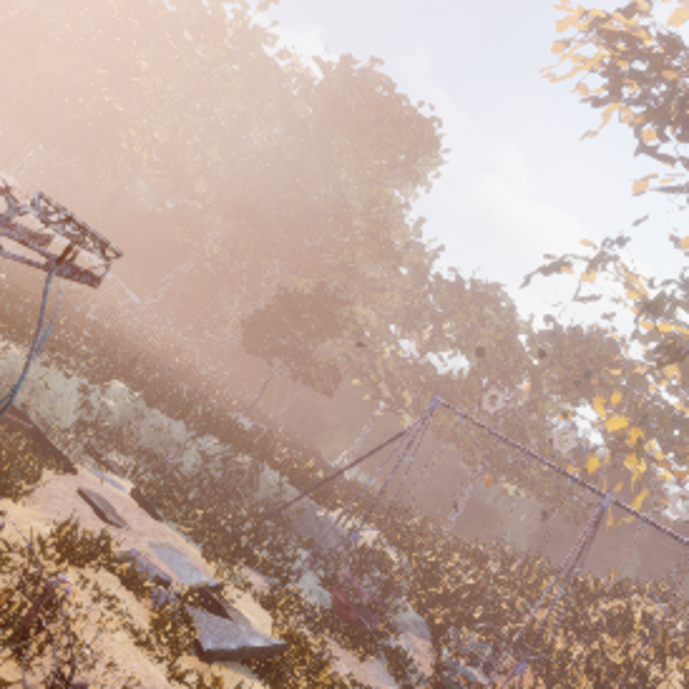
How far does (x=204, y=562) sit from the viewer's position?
19.6 metres

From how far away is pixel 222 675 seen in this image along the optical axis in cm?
1285

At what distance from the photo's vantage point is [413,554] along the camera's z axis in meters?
33.7

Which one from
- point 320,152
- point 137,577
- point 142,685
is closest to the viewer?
point 142,685

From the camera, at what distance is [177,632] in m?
13.3

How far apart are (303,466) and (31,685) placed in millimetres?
26841

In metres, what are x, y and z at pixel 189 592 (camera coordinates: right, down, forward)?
(-2.61, 4.14, 15.72)

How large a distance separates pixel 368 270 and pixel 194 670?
2165 inches

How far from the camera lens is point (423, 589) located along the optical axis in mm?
30560

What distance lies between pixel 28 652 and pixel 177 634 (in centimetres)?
360

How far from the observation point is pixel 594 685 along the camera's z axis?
2643 cm

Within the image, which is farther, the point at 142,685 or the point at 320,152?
the point at 320,152

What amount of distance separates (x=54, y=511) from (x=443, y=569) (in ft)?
67.0

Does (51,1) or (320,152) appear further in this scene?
(320,152)

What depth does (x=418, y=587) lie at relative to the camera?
1257 inches

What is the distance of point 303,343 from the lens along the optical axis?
170 feet

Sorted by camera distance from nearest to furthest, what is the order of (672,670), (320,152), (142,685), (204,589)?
(142,685) < (204,589) < (672,670) < (320,152)

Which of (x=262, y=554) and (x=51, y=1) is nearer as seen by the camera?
(x=262, y=554)

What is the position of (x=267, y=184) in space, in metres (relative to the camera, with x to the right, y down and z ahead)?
(-5.55, -12.28, 59.71)

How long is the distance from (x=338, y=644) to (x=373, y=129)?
4792cm

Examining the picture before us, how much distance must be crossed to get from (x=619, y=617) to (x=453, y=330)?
134ft

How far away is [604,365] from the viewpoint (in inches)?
2191

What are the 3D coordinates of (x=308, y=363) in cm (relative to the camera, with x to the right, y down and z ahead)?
(-187, 62, 4776)
